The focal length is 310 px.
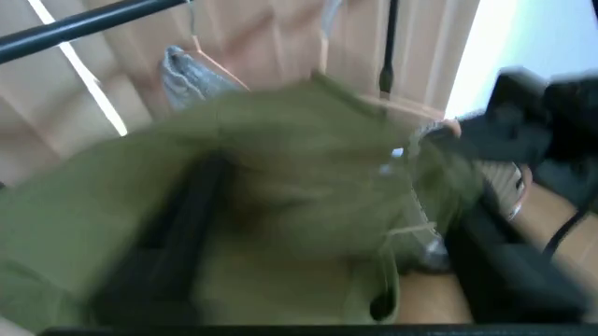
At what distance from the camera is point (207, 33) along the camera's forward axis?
22.15 inches

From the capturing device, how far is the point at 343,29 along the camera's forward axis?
29.67 inches

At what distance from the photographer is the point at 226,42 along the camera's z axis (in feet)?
1.946

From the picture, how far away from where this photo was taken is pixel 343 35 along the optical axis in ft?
2.511

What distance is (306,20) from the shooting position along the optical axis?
0.675m

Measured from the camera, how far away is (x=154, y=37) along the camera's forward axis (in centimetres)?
51.2

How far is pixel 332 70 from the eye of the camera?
81.4 centimetres

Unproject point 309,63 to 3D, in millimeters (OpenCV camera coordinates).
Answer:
(34, -257, 752)

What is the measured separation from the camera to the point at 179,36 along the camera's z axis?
0.536 m

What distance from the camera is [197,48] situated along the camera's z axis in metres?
0.565

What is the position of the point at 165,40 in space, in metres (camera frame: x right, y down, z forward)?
(-0.226, -0.221, 0.525)

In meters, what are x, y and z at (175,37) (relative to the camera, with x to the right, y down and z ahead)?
(-0.212, -0.228, 0.531)
